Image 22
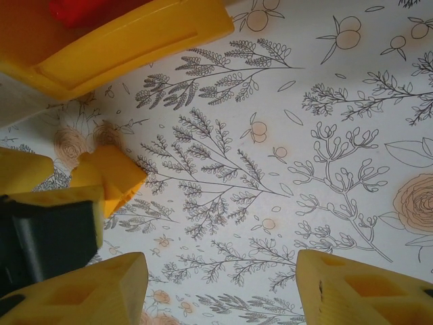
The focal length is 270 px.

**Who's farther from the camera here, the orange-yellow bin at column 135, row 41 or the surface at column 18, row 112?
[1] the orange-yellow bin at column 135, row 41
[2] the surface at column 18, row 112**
2

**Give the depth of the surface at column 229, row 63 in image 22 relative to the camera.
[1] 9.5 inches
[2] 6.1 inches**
2

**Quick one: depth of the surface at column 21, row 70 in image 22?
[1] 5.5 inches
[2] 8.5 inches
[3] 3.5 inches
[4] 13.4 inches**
1

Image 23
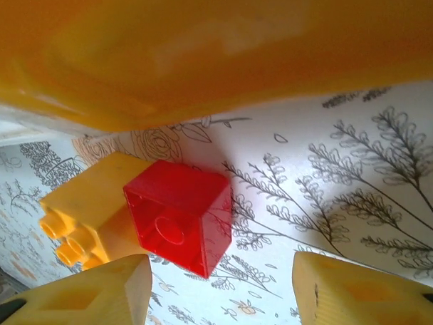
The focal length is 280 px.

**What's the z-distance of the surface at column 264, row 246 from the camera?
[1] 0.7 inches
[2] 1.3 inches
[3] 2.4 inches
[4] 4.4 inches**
4

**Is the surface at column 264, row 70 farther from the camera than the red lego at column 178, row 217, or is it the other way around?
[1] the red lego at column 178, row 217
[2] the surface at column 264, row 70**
1

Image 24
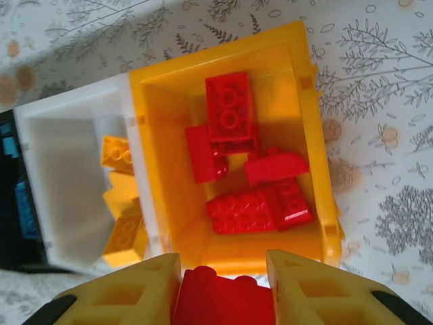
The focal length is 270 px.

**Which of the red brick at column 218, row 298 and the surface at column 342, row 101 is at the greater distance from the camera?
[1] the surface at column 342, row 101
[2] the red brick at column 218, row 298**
1

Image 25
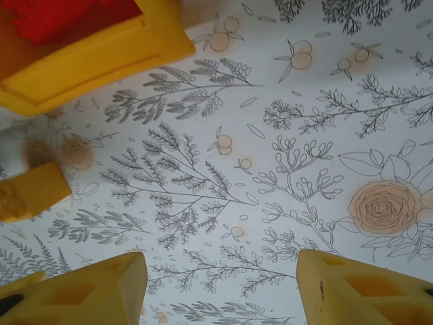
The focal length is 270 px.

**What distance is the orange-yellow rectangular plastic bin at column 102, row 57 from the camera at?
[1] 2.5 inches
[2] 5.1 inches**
2

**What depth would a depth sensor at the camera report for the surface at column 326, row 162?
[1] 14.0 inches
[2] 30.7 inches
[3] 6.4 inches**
3

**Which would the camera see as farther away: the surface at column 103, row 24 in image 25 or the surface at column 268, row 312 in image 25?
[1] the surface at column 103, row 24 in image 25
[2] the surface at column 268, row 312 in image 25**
2

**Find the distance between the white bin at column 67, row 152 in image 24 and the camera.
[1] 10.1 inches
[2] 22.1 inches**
1

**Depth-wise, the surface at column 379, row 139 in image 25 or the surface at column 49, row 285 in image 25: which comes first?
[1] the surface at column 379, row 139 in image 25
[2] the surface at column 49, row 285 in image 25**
2

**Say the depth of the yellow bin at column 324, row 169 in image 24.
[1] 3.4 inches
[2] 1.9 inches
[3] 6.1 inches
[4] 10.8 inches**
3

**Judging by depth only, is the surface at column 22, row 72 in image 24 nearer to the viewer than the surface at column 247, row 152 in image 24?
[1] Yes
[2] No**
2

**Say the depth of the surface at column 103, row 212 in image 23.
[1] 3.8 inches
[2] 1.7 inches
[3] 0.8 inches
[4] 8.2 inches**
1

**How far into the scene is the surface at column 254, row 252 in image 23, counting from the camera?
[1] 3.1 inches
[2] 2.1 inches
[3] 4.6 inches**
3

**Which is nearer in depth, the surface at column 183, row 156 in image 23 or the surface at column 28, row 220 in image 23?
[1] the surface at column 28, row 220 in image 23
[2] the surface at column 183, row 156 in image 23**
2

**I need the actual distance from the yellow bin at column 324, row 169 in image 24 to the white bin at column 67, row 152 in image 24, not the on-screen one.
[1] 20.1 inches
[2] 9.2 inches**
2

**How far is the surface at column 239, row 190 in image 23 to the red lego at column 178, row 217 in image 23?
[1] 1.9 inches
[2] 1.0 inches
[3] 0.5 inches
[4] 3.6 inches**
2

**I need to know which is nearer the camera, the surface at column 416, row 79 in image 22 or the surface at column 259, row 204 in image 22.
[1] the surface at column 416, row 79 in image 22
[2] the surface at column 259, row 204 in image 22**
1

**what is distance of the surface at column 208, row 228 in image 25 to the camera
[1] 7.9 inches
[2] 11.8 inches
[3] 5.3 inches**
1

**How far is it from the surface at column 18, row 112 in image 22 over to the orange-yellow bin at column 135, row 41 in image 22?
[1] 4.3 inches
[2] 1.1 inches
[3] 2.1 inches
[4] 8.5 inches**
1

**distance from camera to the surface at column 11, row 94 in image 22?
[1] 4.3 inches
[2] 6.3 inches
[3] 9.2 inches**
2

